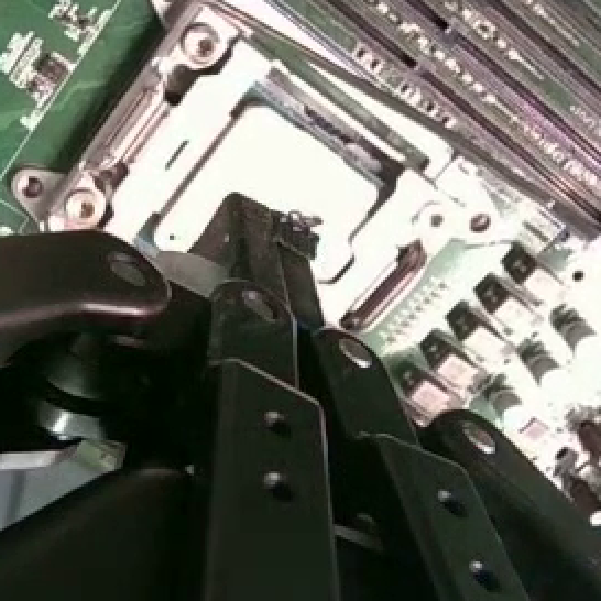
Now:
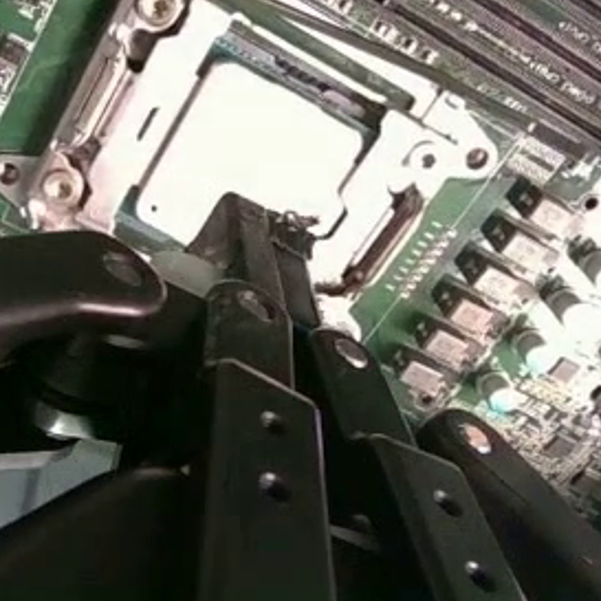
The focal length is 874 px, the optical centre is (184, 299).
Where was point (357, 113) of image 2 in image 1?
[375, 168]
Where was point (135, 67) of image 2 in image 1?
[172, 100]
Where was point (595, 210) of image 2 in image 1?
[581, 282]
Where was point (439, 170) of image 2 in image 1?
[444, 230]
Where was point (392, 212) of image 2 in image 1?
[396, 264]
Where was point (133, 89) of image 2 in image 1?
[167, 120]
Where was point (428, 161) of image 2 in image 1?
[435, 220]
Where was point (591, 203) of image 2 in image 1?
[578, 275]
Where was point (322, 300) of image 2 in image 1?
hidden
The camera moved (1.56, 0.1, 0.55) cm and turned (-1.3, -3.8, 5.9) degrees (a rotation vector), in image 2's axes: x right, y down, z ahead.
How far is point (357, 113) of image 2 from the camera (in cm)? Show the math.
Match in image 1: (375, 168)
Lens distortion: small
Without the rotation = (375, 168) rotated by (1.3, 3.8, -5.9) degrees = (422, 123)
Shift in x = 422 - 357 = 65 px
Pixels from centre = 422 - 184 = 238 px
Depth = (focal length * move right - pixels from centre * move ahead) / shift = (874 * 1.56 - 238 * 0.55) / 65 = (1363.44 - 130.9) / 65 = 1232.54 / 65 = 19.0 cm
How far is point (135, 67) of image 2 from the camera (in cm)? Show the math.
Match in image 1: (172, 100)
Lens distortion: small
Without the rotation = (172, 100) rotated by (1.3, 3.8, -5.9) degrees = (208, 78)
Shift in x = 208 - 135 = 73 px
Pixels from centre = 208 - 184 = 24 px
Depth = (focal length * move right - pixels from centre * move ahead) / shift = (874 * 1.56 - 24 * 0.55) / 73 = (1363.44 - 13.2) / 73 = 1350.24 / 73 = 18.5 cm
